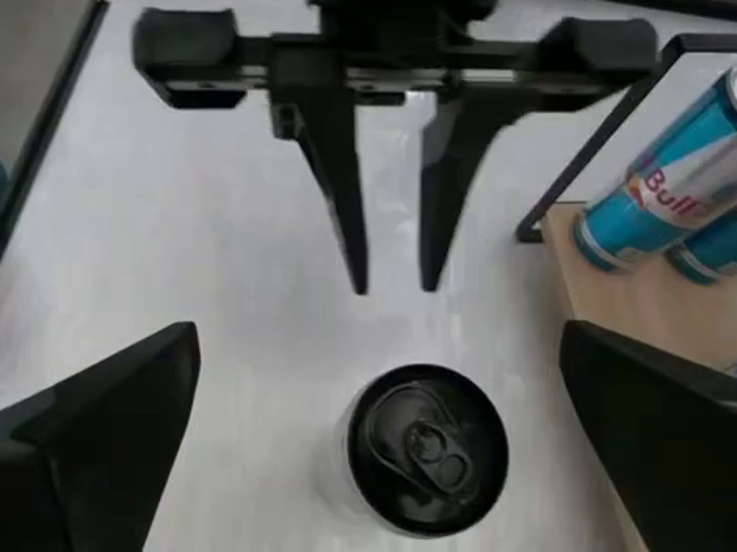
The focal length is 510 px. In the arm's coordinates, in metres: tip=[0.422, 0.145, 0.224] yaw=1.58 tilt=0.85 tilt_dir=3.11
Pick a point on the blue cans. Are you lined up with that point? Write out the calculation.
Blue cans: pixel (712, 174)
Where the gripper would land if lowered vertically: (353, 419)
Error right in the image ≈ 0.171 m
Error up in the image ≈ 0.115 m
Image right, in the arm's axes = (cos(yaw), sin(yaw)) = (cos(1.58), sin(1.58)) = (-0.009, 1.000)
Image up, in the arm's axes = (-sin(yaw), cos(yaw)) = (-1.000, -0.009)
Move = error right × image right + error up × image up = 0.171 × (-0.009, 1.000) + 0.115 × (-1.000, -0.009) = (-0.117, 0.170) m
Target = tip + move = (0.422, 0.145) + (-0.117, 0.170) = (0.305, 0.315) m
Length of the move = √((-0.117)² + 0.170²) = 0.206 m
Lined up (within 0.02 m)? 0.206 ≥ 0.02, so no
